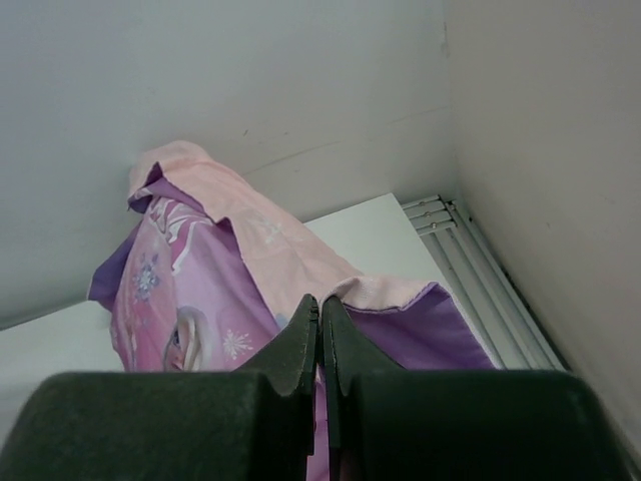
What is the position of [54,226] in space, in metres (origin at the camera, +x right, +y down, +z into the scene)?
(-0.479, -0.029, 0.690)

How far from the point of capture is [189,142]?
568 millimetres

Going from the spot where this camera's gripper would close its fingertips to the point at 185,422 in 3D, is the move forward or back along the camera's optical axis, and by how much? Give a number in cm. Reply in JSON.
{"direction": "back", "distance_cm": 11.8}

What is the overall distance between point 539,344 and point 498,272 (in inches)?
5.23

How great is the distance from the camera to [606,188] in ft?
1.188

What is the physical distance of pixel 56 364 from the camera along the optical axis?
66.2cm

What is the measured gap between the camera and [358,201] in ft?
2.515

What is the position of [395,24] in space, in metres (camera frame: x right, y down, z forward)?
(0.099, -0.309, 0.553)

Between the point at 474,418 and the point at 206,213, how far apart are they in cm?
38.6

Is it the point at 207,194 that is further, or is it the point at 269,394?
the point at 207,194

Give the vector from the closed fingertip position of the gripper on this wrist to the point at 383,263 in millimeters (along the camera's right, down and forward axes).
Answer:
(98, 10, 507)

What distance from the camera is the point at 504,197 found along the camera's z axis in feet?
1.888

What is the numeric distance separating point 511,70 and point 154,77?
0.466m

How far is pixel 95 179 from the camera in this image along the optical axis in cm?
64.1

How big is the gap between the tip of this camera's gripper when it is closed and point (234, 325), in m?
0.204

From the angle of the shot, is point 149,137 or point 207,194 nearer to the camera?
point 207,194

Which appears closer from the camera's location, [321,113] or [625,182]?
[625,182]

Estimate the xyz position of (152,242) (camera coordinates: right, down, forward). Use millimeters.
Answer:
(-190, -1, 432)

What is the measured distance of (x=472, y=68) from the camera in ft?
1.756

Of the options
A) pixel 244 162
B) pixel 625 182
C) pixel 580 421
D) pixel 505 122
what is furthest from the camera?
pixel 244 162

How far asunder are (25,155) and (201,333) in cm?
48.0

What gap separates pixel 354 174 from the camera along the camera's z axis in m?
0.721

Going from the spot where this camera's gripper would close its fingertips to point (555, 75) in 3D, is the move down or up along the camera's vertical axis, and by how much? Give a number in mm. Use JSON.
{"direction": "up", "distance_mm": 186}

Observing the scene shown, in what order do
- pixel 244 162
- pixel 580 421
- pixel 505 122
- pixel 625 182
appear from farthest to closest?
pixel 244 162 → pixel 505 122 → pixel 625 182 → pixel 580 421

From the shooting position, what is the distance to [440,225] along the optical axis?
2.352ft

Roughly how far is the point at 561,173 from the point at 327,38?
1.164 ft

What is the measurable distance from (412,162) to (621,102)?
41.9 cm
